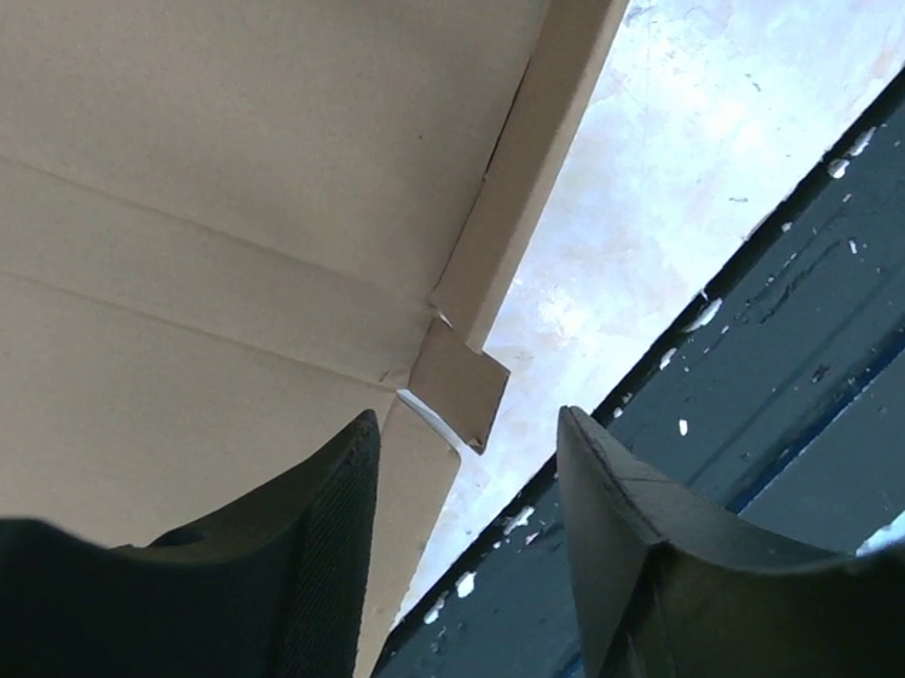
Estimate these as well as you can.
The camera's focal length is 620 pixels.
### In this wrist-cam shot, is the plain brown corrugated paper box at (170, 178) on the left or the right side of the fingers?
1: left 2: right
1

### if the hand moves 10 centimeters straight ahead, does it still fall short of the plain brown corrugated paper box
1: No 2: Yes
1

